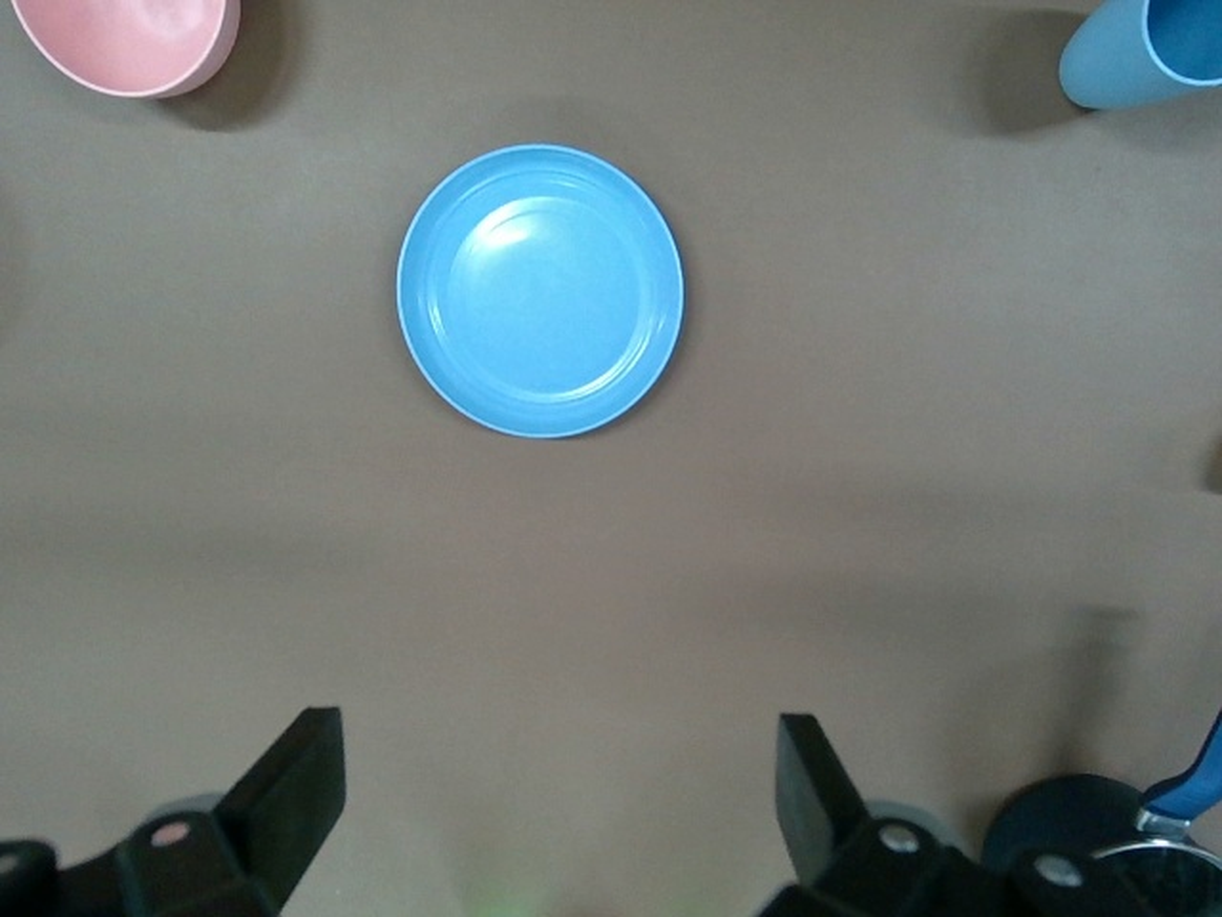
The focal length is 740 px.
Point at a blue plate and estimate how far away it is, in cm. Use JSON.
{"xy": [543, 291], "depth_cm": 52.7}
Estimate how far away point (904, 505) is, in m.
0.56
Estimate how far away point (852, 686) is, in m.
0.59
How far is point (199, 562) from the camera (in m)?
0.59
